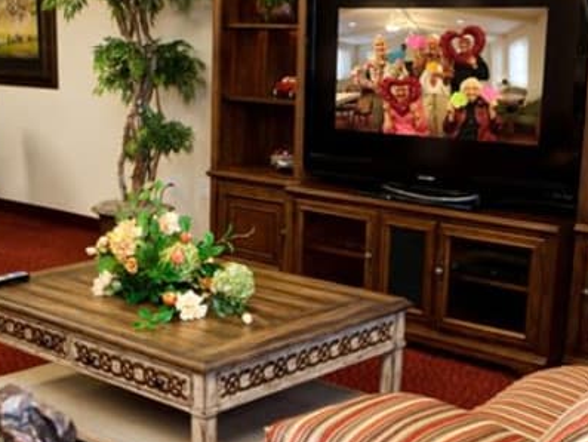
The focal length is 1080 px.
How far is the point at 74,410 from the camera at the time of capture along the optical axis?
3.67 metres

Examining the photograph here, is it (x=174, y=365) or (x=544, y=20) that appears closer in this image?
(x=174, y=365)

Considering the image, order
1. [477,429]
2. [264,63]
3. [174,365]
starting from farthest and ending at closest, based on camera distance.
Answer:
1. [264,63]
2. [174,365]
3. [477,429]

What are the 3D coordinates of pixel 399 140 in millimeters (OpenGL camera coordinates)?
(482, 372, -5164)

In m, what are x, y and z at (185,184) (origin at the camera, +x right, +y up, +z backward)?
(-0.69, 0.23, -6.86)

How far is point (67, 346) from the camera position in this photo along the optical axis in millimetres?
3508

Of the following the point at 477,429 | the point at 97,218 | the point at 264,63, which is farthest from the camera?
the point at 97,218

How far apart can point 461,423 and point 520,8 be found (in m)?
2.64

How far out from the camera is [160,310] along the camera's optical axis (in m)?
3.50

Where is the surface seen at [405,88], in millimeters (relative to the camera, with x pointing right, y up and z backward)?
(504, 608, -5138)

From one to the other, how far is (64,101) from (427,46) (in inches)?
135

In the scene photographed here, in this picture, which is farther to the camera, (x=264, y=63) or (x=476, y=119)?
(x=264, y=63)

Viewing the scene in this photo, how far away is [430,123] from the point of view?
16.7 ft

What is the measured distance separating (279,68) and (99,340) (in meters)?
3.06

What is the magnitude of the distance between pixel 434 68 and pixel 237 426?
7.08 ft

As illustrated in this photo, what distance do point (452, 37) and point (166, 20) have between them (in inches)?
94.3

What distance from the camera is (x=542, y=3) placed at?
4635mm

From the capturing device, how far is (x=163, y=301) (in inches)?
140

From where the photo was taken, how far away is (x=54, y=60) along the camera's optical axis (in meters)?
7.64

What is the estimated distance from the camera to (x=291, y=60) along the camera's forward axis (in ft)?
20.0

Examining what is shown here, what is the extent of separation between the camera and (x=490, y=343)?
4.77 metres

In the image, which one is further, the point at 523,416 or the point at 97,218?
the point at 97,218

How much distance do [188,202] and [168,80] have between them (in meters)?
0.90
